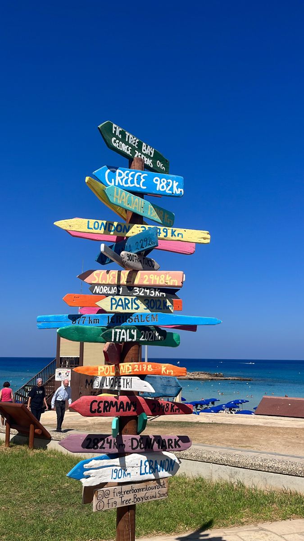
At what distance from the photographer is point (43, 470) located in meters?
8.77

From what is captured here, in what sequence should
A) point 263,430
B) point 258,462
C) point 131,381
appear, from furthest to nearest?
point 263,430
point 258,462
point 131,381

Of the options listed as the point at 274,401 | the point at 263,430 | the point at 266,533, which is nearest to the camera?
the point at 266,533

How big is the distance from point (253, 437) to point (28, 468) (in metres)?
5.49

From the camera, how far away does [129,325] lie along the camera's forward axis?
487cm

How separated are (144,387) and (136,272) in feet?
4.26

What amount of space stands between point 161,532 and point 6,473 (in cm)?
412

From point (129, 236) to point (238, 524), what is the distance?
4.18 metres

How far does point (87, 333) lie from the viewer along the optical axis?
191 inches

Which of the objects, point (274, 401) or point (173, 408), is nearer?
point (173, 408)

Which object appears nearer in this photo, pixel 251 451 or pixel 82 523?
pixel 82 523

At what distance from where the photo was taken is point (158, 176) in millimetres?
5582

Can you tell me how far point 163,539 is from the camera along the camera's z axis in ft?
18.5

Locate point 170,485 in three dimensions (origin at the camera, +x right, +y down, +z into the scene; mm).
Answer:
(311, 3713, 7773)

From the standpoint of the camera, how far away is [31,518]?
6.39m

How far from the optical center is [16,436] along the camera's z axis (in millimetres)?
11531

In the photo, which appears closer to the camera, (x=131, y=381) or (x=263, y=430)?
(x=131, y=381)

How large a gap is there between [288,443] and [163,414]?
662 cm

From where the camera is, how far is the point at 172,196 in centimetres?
572

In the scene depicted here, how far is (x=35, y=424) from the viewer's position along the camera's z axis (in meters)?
10.4

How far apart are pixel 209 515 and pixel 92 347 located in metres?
14.7

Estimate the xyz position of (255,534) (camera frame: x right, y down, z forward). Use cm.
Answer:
(131, 334, 570)

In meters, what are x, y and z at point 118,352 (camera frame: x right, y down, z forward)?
(-0.36, 0.89, 4.90)
